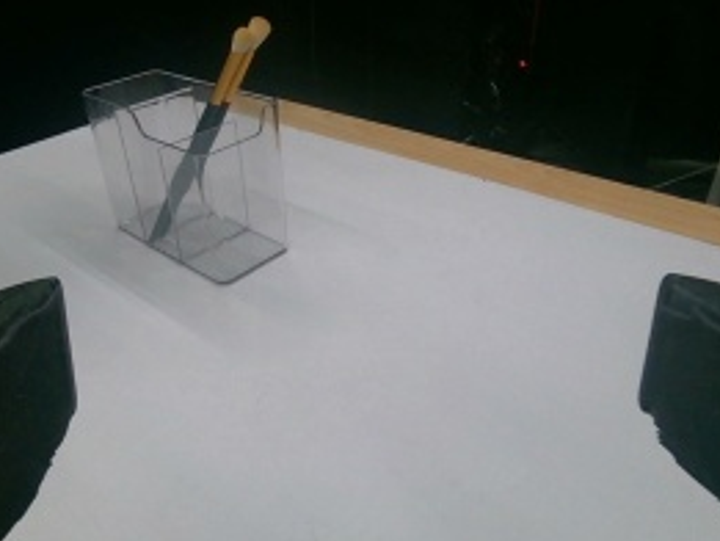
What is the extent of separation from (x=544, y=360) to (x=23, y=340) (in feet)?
0.90

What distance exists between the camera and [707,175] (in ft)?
6.49

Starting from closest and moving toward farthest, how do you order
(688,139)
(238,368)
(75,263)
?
(238,368), (75,263), (688,139)

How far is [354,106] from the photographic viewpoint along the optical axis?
67.46 inches

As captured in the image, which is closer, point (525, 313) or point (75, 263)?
point (525, 313)

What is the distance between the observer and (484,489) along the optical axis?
0.24m

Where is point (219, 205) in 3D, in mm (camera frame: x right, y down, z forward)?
(-81, -37, 340)

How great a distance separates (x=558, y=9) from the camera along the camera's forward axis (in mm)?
1919

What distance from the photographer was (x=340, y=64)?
64.62 inches

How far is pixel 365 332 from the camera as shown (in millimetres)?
327

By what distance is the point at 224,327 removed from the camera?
1.084 feet

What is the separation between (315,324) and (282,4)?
1.36 m

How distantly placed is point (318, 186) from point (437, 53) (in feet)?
4.28

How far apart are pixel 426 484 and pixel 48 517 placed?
5.99 inches

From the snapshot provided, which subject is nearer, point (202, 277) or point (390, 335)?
point (390, 335)

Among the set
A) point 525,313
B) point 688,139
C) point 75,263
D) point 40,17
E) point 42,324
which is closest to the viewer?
point 42,324

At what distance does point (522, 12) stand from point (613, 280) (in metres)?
1.85

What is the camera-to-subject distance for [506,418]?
0.28 m

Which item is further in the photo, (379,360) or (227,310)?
(227,310)

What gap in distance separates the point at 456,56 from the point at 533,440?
1.55 metres

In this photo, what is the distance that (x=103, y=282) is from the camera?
36.7cm

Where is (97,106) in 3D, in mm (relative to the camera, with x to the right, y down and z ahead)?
(-165, -103, 361)

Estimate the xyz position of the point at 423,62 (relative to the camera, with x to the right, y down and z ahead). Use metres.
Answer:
(0.171, -0.574, 1.662)
